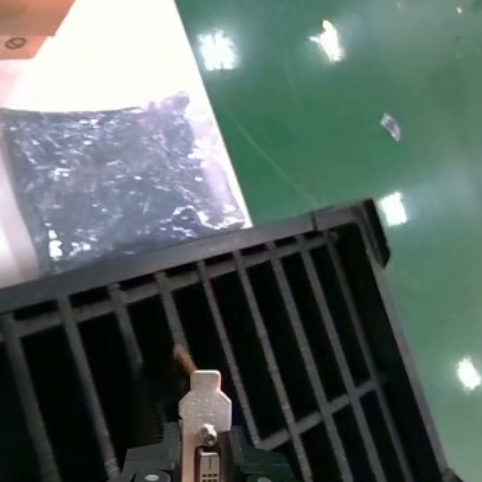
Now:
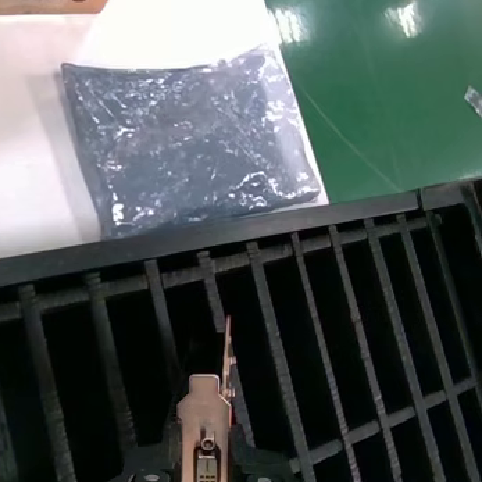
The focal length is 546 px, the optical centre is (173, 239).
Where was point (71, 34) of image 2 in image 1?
[6, 79]
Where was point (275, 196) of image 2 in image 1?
[204, 228]
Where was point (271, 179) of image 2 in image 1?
[199, 212]
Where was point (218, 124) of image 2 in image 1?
[149, 162]
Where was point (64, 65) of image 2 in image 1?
[0, 110]
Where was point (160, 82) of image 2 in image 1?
[93, 123]
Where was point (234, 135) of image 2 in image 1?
[163, 172]
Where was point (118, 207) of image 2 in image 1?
[56, 244]
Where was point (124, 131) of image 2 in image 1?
[59, 170]
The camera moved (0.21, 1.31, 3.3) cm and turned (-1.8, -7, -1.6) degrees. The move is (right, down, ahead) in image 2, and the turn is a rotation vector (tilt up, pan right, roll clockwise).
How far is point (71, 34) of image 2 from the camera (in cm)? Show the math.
Same point in image 1: (6, 79)
Lens distortion: small
With the camera's turn undone = (6, 79) rotated by (1.8, 7, 1.6) degrees = (80, 61)
Parallax in y = 61 - 34 = 27 px
Pixels from centre = 61 - 239 = -178 px
Depth = (focal length · move down - pixels from centre · move ahead) / parallax = (546 · 1.31 - (-178) · 3.3) / 27 = (715.26 - (-587.4)) / 27 = 1302.66 / 27 = 48.2 cm
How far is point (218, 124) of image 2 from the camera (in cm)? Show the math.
Same point in image 1: (149, 162)
Lens distortion: small
With the camera's turn undone = (149, 162) rotated by (1.8, 7, 1.6) degrees = (218, 144)
Parallax in y = 144 - 124 = 20 px
Pixels from centre = 144 - 239 = -95 px
Depth = (focal length · move down - pixels from centre · move ahead) / parallax = (546 · 1.31 - (-95) · 3.3) / 20 = (715.26 - (-313.5)) / 20 = 1028.76 / 20 = 51.4 cm
